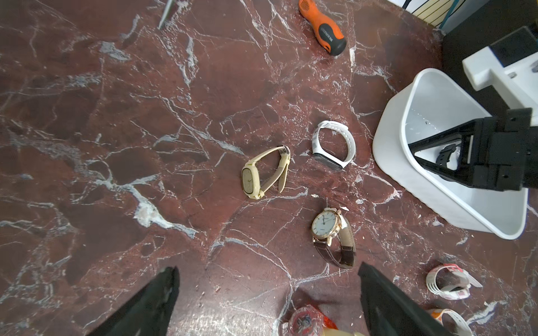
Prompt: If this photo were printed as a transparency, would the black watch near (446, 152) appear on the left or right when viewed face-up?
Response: right

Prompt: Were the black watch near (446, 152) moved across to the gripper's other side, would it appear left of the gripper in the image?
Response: yes

